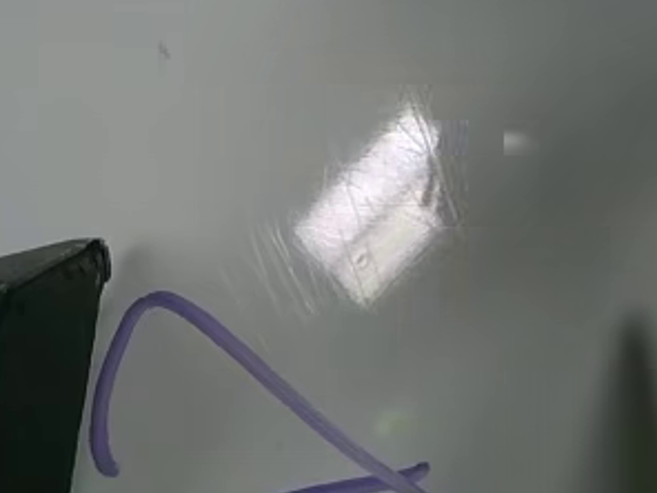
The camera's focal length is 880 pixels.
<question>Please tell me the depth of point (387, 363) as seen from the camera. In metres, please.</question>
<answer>0.115</answer>
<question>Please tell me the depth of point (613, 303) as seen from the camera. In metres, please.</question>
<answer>0.119</answer>
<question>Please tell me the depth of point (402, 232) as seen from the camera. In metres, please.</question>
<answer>0.121</answer>
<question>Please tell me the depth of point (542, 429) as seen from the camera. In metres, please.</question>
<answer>0.113</answer>
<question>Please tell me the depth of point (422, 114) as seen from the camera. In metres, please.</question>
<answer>0.128</answer>
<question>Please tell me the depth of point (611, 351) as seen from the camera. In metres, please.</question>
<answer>0.117</answer>
